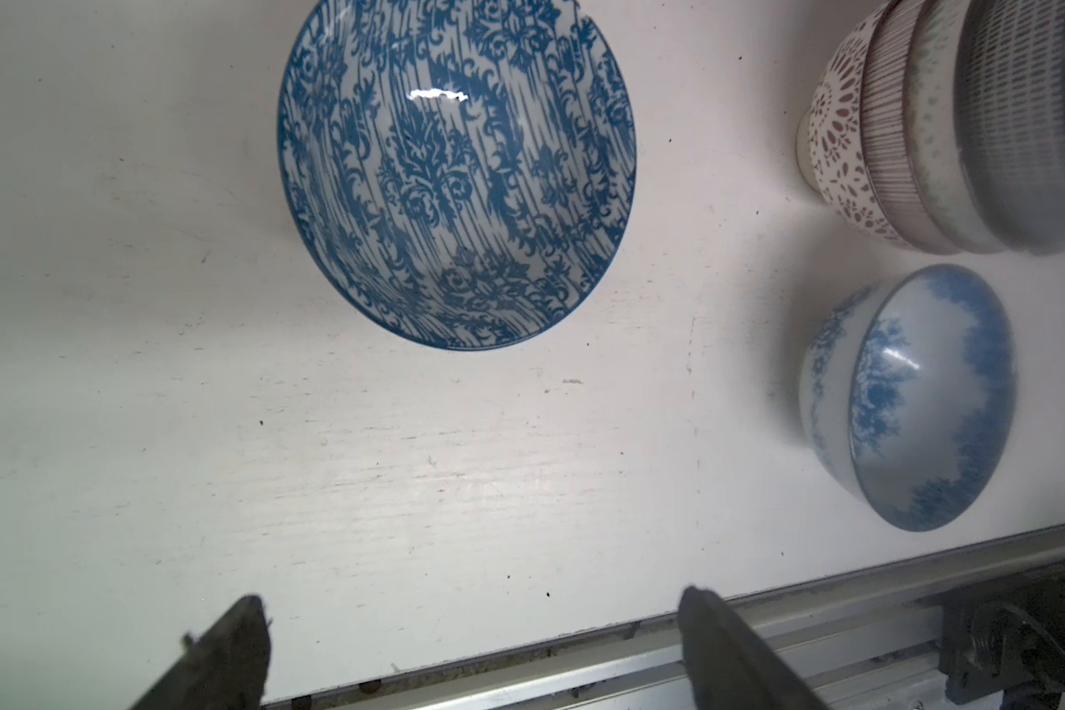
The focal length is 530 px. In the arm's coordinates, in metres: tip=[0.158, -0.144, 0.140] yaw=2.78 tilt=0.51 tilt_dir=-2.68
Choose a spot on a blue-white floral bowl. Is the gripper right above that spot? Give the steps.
Blue-white floral bowl: pixel (909, 374)
Going straight down, the gripper lands at: (369, 416)
Offset right in the image ≈ 0.292 m
Offset up in the image ≈ -0.001 m
Image right, in the arm's axes = (cos(yaw), sin(yaw)) = (cos(2.78), sin(2.78)) = (-0.935, 0.354)
Image up, in the arm's axes = (-sin(yaw), cos(yaw)) = (-0.354, -0.935)
Move = offset right × image right + offset up × image up = 0.292 × (-0.935, 0.354) + (-0.001) × (-0.354, -0.935) = (-0.273, 0.104) m
Goal = tip + move = (0.158, -0.144) + (-0.273, 0.104) = (-0.115, -0.040) m
Distance to move = √((-0.273)² + 0.104²) = 0.292 m
Lined up (within 0.02 m)? 0.292 ≥ 0.02, so no
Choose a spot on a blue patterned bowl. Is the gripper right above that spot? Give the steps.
Blue patterned bowl: pixel (456, 141)
Going straight down, the gripper lands at: (369, 416)
Offset right in the image ≈ 0.037 m
Offset up in the image ≈ 0.104 m
Image right, in the arm's axes = (cos(yaw), sin(yaw)) = (cos(2.78), sin(2.78)) = (-0.935, 0.354)
Image up, in the arm's axes = (-sin(yaw), cos(yaw)) = (-0.354, -0.935)
Move = offset right × image right + offset up × image up = 0.037 × (-0.935, 0.354) + 0.104 × (-0.354, -0.935) = (-0.071, -0.084) m
Goal = tip + move = (0.158, -0.144) + (-0.071, -0.084) = (0.087, -0.228) m
Distance to move = √((-0.071)² + (-0.084)²) = 0.110 m
Lined up (within 0.02 m)? 0.110 ≥ 0.02, so no
